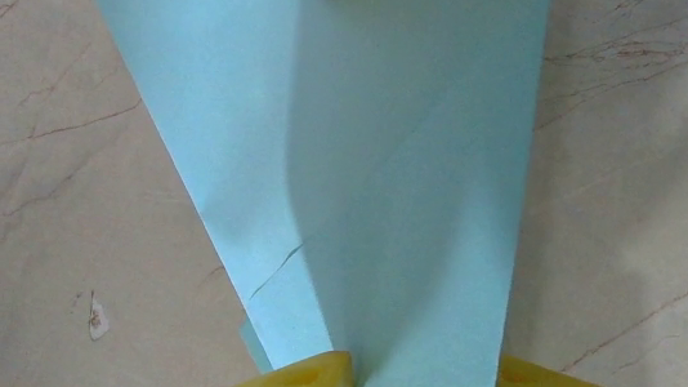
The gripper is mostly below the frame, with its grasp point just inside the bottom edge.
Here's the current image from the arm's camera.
Along the approach axis only, how far from the fingertips to the light blue paper sheet located at <347, 133> (millimeters)?
24 millimeters in the pointing direction.
Left or right of the claw is the light blue paper sheet located at <347, 133>?
Looks like left.
Relative to the claw's center line in the wrist camera, how far up or down is the light blue paper sheet located at <347, 133> (millimeters)?
That's 39 millimeters up, gripper frame.
